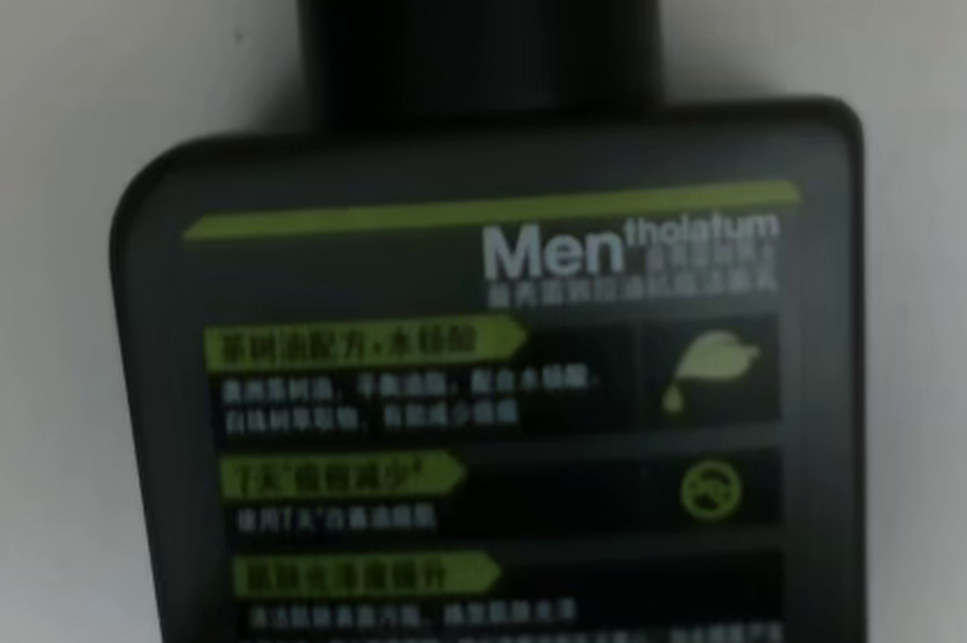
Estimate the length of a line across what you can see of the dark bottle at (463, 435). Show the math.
Actual size ~ 5.9 cm
Opposite edges: (136, 438), (859, 433)
Size in the image = sqrt((859 - 136)**2 + (438 - 433)**2) = 723 px
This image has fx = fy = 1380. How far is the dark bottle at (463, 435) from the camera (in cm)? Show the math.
Distance from the camera = focal length * actual size / size in the image = 1380 * 5.9 / 723 = 11.3 cm
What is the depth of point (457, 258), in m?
0.107
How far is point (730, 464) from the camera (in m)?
0.110
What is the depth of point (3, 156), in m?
0.144
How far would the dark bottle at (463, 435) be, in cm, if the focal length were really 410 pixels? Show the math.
Distance from the camera = focal length * actual size / size in the image = 410 * 5.9 / 723 = 3.3 cm
